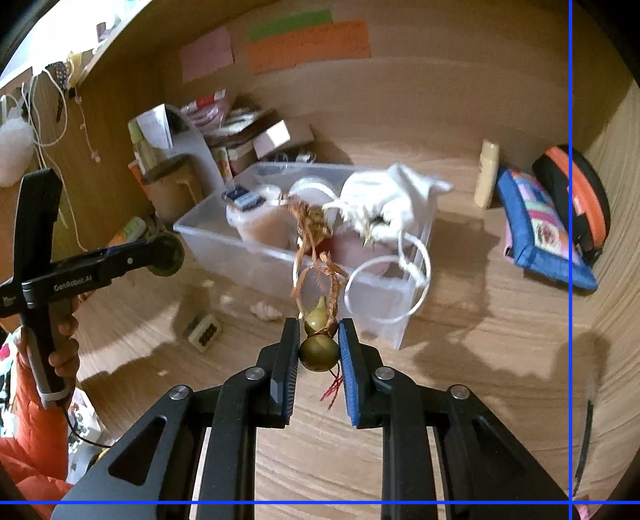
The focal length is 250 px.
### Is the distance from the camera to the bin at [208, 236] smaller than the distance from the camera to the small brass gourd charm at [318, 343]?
No

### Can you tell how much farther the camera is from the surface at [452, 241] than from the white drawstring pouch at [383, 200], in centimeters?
9.5 cm

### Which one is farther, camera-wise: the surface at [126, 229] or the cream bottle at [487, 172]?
The surface at [126, 229]

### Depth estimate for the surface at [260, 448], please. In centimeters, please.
14.1 cm

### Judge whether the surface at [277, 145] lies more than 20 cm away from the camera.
Yes

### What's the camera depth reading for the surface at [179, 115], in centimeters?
26.7 cm

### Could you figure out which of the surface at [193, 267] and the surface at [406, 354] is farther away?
The surface at [193, 267]

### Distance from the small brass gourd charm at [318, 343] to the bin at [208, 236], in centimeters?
16.0 cm

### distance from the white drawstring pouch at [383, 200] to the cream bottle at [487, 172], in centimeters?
21.7 cm

